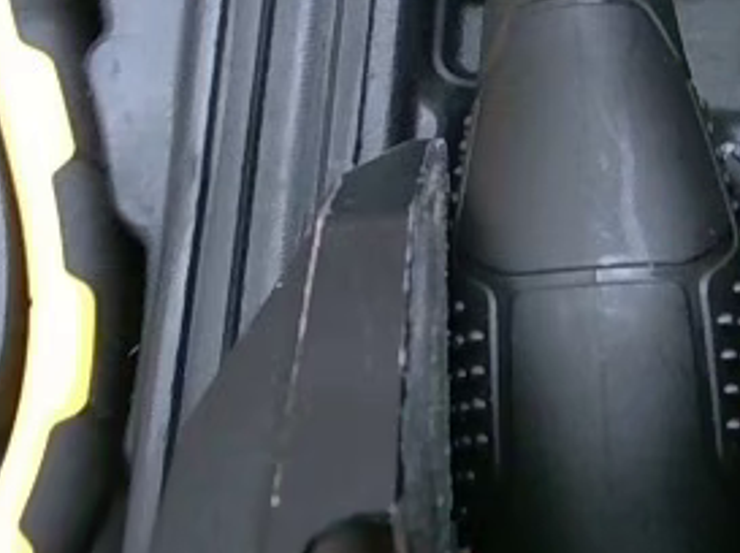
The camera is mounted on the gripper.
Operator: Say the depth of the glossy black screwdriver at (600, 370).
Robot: 0.07 meters or so.
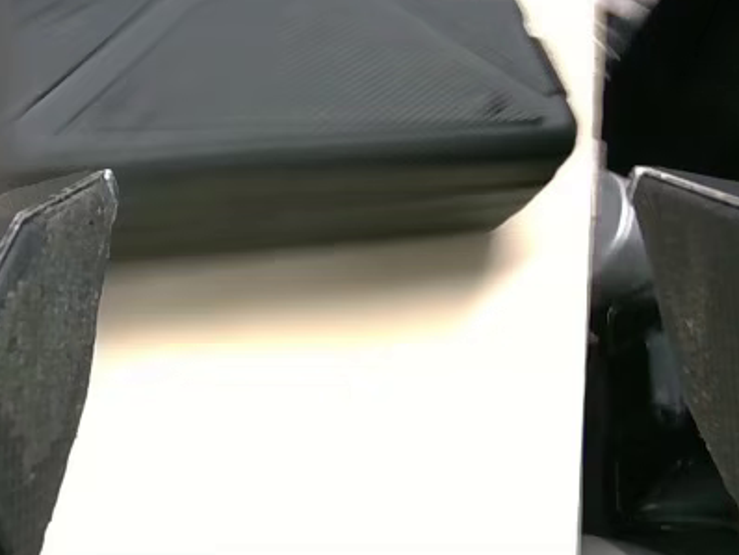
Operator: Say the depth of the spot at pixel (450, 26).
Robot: 0.20 meters or so.
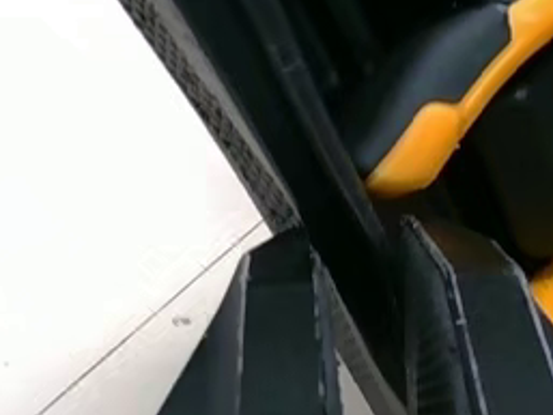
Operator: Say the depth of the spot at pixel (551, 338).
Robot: 0.07 meters or so.
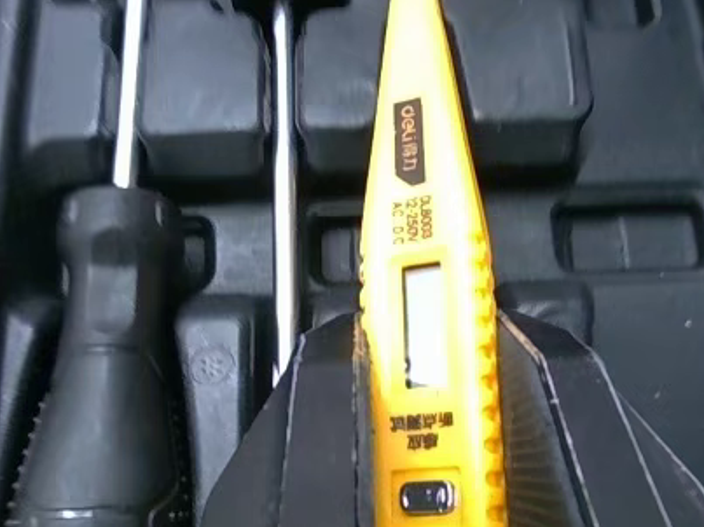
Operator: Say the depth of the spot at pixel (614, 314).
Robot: 0.12 meters or so.
